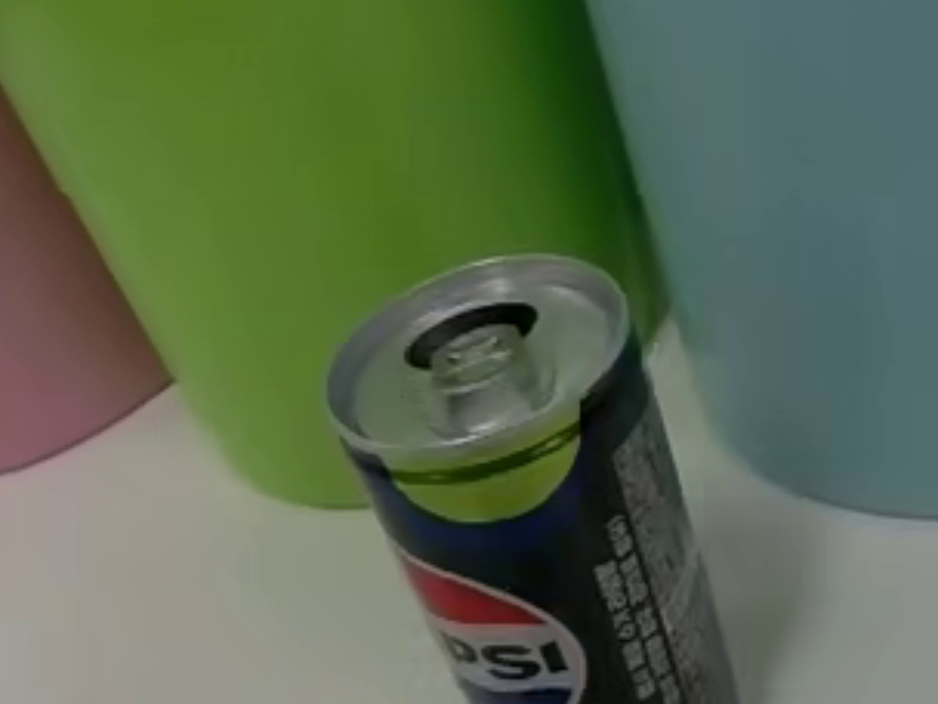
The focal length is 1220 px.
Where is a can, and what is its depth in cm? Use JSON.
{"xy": [522, 458], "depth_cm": 18.0}
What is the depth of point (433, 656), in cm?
29.2
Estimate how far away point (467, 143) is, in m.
0.299
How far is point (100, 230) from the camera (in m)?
0.320
